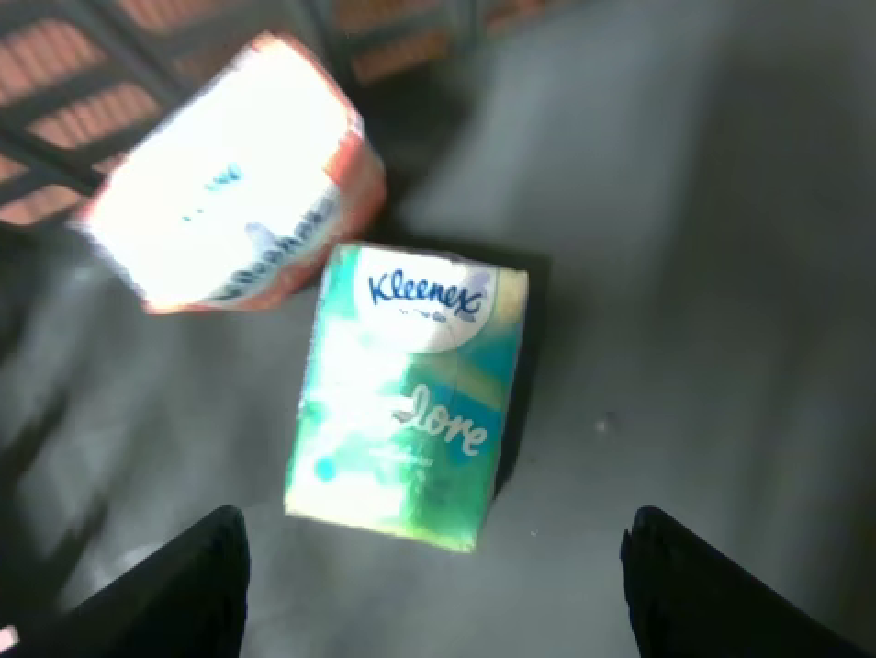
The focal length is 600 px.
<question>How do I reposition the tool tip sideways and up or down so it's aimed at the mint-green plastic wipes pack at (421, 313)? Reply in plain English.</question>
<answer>Getting the TCP in line with the mint-green plastic wipes pack takes 0 centimeters to the left and 1 centimeter up.</answer>
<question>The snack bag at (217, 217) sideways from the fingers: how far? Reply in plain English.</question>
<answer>For the fingers to line up with the snack bag at (217, 217), the hand should shift 4 centimeters to the left.</answer>
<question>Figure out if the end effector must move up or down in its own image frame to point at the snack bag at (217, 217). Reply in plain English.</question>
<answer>Pointing the TCP at the snack bag at (217, 217) means moving it in the image up.</answer>
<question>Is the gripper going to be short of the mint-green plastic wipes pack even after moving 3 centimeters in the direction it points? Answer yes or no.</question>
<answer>Yes.</answer>
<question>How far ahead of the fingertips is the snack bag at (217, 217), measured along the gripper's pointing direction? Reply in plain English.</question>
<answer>The fingertips would come level with the snack bag at (217, 217) after a forward move of 4 centimeters.</answer>
